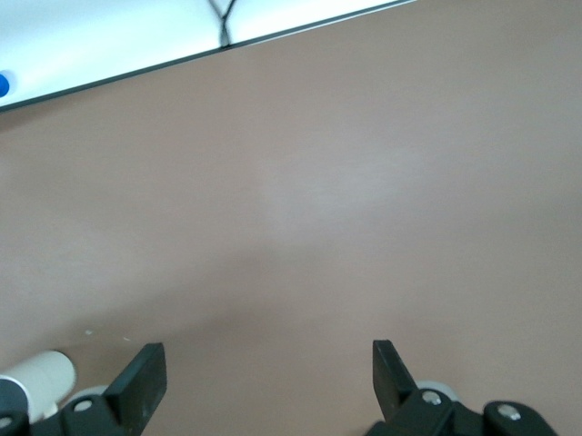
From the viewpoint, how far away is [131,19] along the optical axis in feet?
1.680

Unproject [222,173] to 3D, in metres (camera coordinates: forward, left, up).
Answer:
(0.544, 0.110, 0.072)

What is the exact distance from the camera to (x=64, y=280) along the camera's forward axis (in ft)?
1.793

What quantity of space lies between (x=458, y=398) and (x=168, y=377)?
44.9cm

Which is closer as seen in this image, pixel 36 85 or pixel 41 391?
pixel 41 391

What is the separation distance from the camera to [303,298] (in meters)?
0.541

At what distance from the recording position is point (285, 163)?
0.542m

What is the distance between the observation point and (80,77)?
1.815ft

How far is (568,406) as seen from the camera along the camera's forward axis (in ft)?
1.746

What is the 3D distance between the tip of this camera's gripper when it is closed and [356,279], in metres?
0.392

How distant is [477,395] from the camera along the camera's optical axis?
53.5 centimetres

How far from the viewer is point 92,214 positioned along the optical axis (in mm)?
547

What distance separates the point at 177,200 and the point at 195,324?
195 mm

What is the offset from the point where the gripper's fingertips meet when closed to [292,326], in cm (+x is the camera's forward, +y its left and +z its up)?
(37.8, -0.9, -10.5)

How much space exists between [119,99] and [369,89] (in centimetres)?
39.0

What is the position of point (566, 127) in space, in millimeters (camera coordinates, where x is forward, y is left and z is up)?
(533, -419, 141)

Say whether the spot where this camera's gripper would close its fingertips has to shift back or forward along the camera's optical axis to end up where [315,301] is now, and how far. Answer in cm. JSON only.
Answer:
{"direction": "forward", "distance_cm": 37.7}

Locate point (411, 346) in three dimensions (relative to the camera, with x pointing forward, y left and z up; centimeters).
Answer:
(53.8, -18.1, -19.6)

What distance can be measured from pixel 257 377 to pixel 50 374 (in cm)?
29.4

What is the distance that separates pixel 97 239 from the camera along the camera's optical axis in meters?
0.547

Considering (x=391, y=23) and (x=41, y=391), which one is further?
(x=391, y=23)

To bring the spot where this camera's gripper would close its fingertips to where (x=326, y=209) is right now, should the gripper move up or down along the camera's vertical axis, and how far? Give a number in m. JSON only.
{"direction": "up", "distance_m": 0.075}

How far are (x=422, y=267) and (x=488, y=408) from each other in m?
0.462

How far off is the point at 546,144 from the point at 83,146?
717 mm
